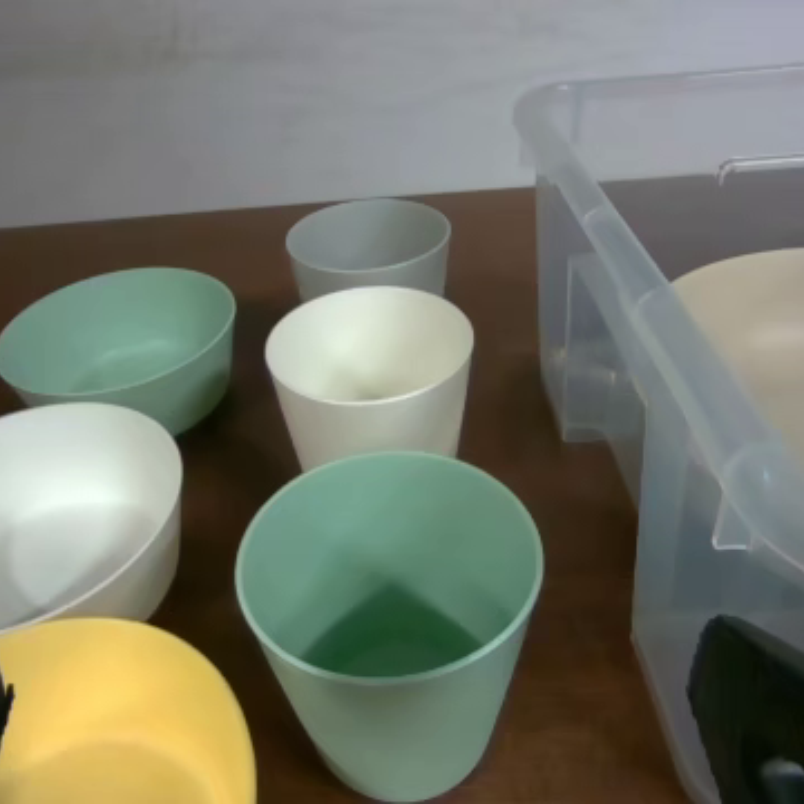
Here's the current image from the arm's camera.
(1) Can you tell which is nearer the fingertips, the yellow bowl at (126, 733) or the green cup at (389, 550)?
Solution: The green cup is the closer one.
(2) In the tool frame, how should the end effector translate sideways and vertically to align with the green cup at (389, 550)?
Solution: Move the gripper 1.1 cm right and 7.2 cm down.
